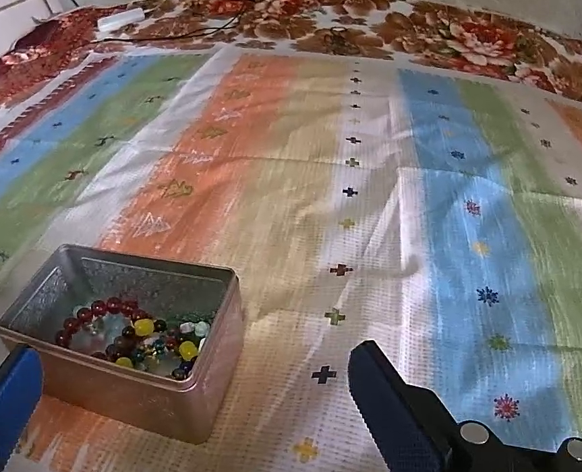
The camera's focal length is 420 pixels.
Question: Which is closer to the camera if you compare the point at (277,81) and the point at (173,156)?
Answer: point at (173,156)

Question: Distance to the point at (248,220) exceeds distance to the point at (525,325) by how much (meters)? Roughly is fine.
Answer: 0.10

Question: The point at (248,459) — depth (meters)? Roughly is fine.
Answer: 0.22

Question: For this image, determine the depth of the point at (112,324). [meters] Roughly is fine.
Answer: 0.29

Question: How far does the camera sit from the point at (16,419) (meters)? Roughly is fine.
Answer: 0.08

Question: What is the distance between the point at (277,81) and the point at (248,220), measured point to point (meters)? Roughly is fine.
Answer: 0.38

